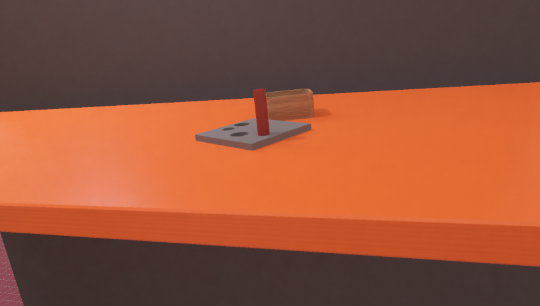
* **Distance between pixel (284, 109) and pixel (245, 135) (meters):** 0.126 metres
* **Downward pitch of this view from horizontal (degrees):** 16°
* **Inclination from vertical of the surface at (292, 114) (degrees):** 0°
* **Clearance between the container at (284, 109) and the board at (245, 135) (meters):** 0.019 metres
